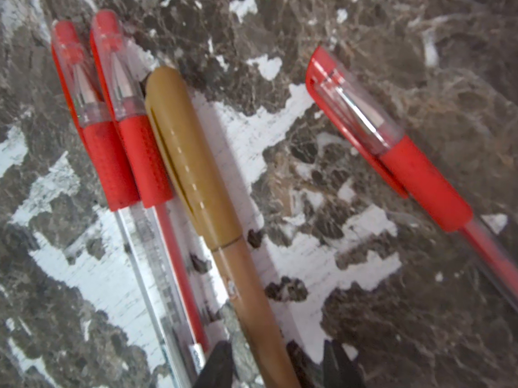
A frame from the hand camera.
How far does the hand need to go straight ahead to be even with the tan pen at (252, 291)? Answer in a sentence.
Counting only the direction the gripper points, the tan pen at (252, 291) is ahead of the jaw tips by 1.0 cm.
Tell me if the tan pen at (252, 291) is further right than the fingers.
no
